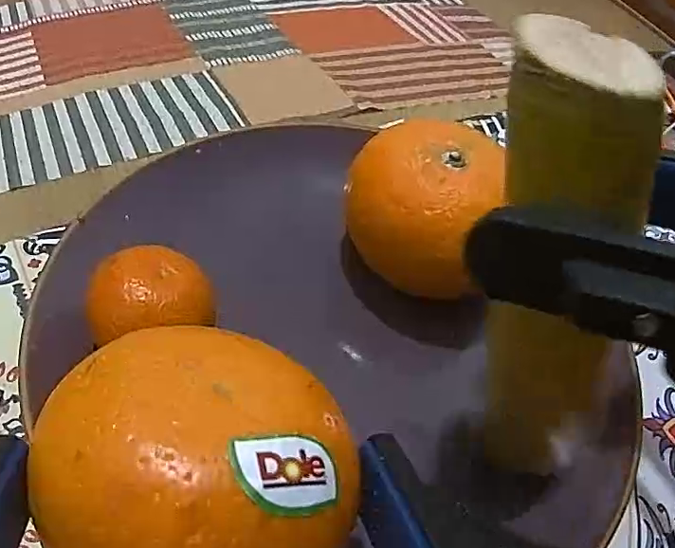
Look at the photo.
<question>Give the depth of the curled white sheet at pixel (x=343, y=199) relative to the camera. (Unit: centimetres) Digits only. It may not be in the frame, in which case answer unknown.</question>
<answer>unknown</answer>
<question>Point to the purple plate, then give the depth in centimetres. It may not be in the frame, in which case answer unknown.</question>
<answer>(x=273, y=213), 21.1 cm</answer>
